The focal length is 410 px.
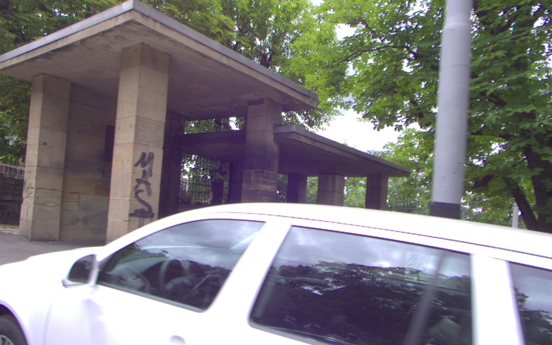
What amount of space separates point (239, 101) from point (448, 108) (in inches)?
221

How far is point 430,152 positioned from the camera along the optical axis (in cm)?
1374

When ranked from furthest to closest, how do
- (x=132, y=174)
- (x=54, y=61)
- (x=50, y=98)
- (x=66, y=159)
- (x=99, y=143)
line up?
(x=99, y=143), (x=66, y=159), (x=50, y=98), (x=54, y=61), (x=132, y=174)

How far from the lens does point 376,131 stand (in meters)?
9.66

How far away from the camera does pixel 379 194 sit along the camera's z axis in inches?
499

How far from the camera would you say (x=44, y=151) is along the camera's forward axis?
761 cm

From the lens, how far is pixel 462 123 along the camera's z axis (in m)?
3.40

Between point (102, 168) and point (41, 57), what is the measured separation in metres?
2.63

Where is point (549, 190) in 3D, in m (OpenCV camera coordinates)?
(5.64, 0.37, 8.66)

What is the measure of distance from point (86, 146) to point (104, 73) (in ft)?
6.13

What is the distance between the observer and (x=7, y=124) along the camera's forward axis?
40.7 feet

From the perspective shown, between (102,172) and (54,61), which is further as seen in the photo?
(102,172)

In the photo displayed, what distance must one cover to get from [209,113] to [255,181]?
2.49 metres

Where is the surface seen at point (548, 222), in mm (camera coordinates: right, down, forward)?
(5595, 998, 8555)

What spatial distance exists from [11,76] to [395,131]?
9.06 metres

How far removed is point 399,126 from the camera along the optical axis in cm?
1143

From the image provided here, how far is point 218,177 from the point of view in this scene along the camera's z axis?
1370 cm

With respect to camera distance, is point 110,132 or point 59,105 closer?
point 59,105

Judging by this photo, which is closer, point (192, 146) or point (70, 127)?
point (70, 127)

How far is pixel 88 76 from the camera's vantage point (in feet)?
25.0

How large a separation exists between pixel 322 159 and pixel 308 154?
0.82 meters

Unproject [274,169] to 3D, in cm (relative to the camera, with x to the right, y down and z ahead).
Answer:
(-3, -5, 827)

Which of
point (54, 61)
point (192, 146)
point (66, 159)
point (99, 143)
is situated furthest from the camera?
point (192, 146)
